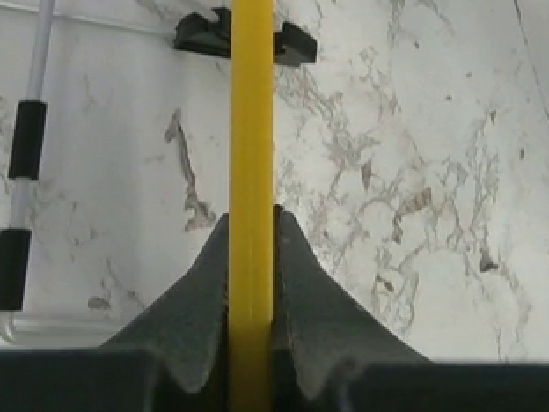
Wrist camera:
quick check: the point at (x=67, y=11) or the point at (x=263, y=66) closer to cam? The point at (x=263, y=66).
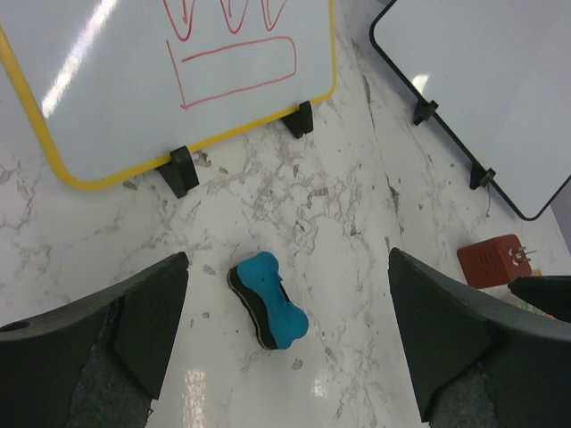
quick check: the point at (x=105, y=95) or the point at (x=477, y=202) closer to cam? The point at (x=105, y=95).
